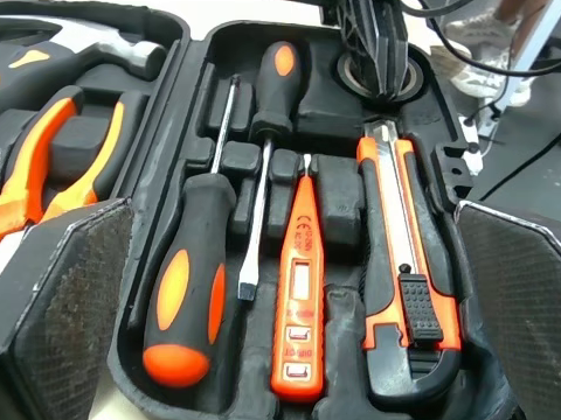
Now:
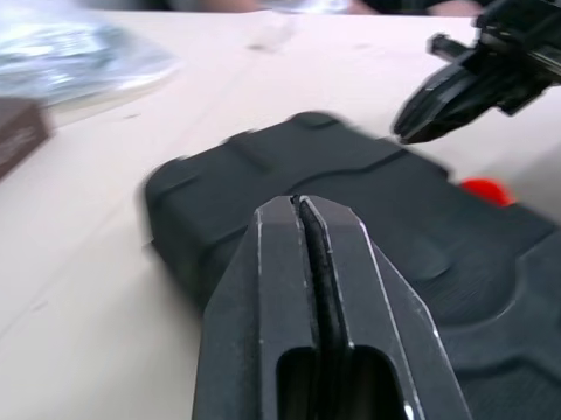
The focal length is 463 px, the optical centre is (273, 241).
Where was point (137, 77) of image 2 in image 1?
out of view
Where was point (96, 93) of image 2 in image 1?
out of view
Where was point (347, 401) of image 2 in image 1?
on the gripper
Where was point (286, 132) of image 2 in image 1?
out of view
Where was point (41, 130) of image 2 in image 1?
out of view
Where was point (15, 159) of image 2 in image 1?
out of view
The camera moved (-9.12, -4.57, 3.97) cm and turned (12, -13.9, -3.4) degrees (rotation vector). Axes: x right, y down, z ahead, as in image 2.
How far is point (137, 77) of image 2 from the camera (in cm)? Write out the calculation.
Same point in image 1: out of view, so can't triangulate
Estimated depth ≈ 51.7 cm
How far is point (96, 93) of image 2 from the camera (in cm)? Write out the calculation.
Same point in image 1: out of view, so can't triangulate
Estimated depth ≈ 49.5 cm
